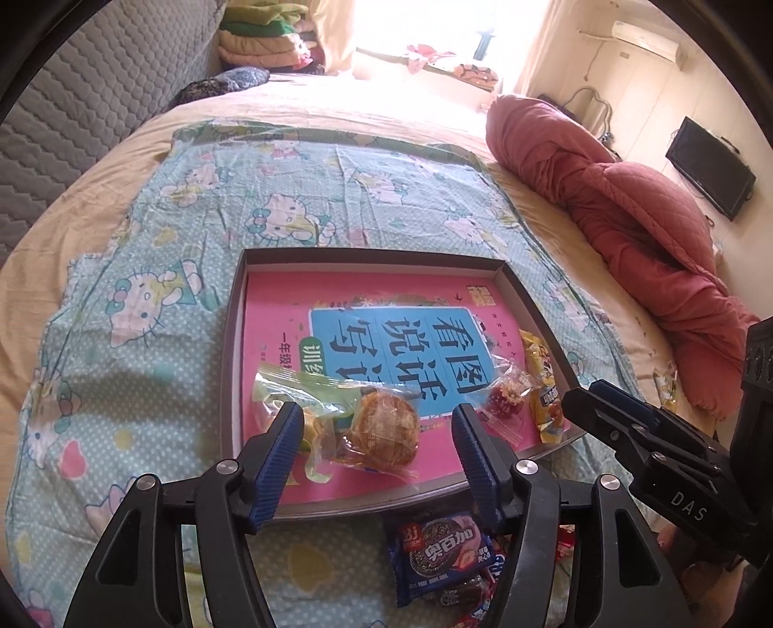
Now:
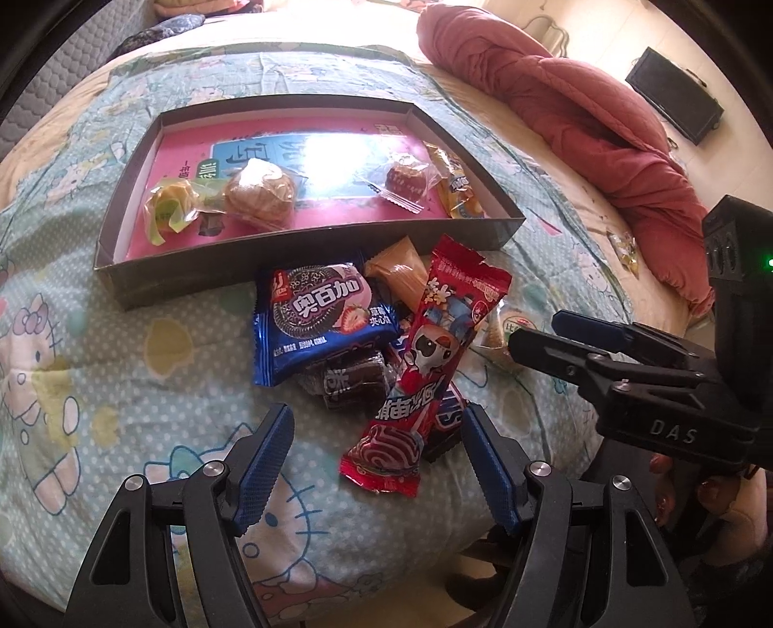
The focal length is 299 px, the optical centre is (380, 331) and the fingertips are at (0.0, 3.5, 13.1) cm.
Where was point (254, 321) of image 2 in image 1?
[390, 559]
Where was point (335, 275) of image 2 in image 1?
[456, 526]
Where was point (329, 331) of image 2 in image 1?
[450, 569]
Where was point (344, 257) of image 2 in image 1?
[462, 505]
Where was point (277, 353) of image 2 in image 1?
[412, 586]
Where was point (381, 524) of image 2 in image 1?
out of view
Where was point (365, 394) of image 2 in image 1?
[466, 602]
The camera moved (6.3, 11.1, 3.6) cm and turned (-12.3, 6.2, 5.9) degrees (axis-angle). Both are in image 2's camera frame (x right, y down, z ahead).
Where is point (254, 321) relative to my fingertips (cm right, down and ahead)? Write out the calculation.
Same point in image 1: (390, 559)
Lens distortion: too large to triangulate
Estimated depth ≈ 13.6 cm
Right of the camera ≈ -6.1 cm
Down from the camera ≈ -0.5 cm
Offset = (right, down, depth) − fingertips = (-6.1, -0.5, 13.6) − (0.0, 3.5, 13.1) = (-6.1, -4.0, 0.5) cm
Between the fingers? no
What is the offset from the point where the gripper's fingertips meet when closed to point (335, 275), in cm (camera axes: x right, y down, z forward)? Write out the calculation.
Same point in image 1: (456, 526)
Lens distortion: too large to triangulate
Estimated depth ≈ 14.7 cm
Right of the camera = (x − centre x) × depth / focal length = (335 − 380) × 14.7 / 299 = -2.2 cm
Down from the camera = (y − centre y) × depth / focal length = (275 − 331) × 14.7 / 299 = -2.8 cm
Offset = (right, down, depth) − fingertips = (-2.2, -2.8, 14.7) − (0.0, 3.5, 13.1) = (-2.2, -6.3, 1.6) cm
Between the fingers? no
